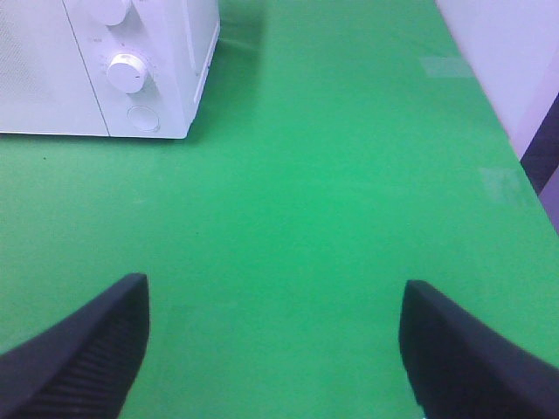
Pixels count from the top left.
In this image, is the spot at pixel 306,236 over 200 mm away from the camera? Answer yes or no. Yes
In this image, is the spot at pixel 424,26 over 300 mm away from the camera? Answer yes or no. Yes
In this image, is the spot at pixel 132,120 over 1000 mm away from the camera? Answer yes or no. No
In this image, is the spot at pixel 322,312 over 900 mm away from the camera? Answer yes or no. No
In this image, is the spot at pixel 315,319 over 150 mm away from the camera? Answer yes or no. Yes
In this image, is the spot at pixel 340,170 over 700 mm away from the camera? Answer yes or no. No
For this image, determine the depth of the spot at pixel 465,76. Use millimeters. 638 mm
